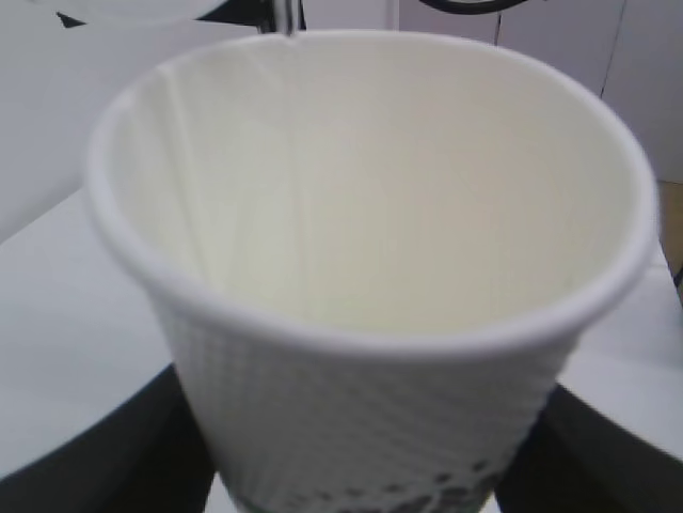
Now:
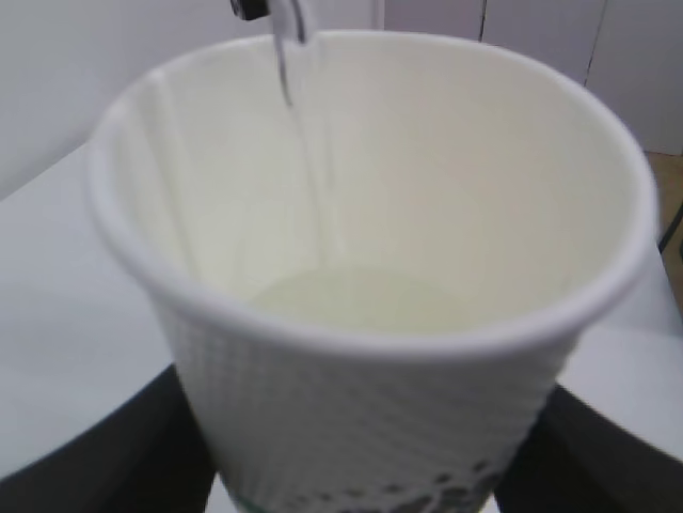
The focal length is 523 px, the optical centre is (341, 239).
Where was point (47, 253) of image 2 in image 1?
[67, 274]
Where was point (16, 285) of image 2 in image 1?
[36, 305]
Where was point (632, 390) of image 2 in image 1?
[648, 420]
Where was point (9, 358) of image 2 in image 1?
[27, 377]
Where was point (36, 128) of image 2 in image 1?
[60, 153]
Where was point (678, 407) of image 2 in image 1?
out of view
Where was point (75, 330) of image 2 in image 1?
[92, 350]
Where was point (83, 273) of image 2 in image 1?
[102, 293]
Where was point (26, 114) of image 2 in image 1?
[50, 139]
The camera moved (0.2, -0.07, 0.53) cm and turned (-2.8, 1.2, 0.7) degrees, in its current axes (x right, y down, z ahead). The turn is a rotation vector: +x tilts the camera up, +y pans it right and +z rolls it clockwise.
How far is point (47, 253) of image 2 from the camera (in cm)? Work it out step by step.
Same point in image 1: (67, 274)
Lens distortion: small
Corrected for the turn = (67, 274) rotated by (2.8, -1.2, -0.7) degrees = (54, 252)
Shift in x = 54 - 47 = 7 px, too small to triangulate
Depth ≈ 44.4 cm
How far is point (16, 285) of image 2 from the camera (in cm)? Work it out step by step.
Same point in image 1: (36, 305)
Lens distortion: small
Corrected for the turn = (36, 305) rotated by (2.8, -1.2, -0.7) degrees = (23, 284)
Shift in x = 23 - 16 = 7 px, too small to triangulate
Depth ≈ 41.2 cm
